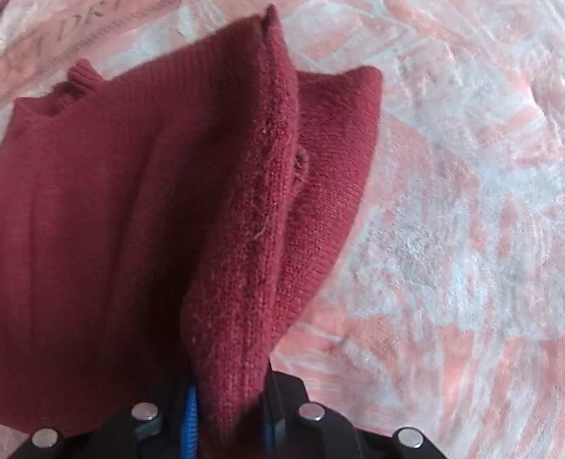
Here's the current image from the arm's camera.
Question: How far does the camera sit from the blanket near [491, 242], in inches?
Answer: 6.1

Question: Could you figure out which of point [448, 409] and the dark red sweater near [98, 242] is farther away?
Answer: dark red sweater near [98, 242]

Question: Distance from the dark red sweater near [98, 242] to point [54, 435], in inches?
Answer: 5.8

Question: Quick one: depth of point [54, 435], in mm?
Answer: 52

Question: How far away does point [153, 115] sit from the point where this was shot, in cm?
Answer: 18.3

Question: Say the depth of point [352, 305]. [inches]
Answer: 6.5

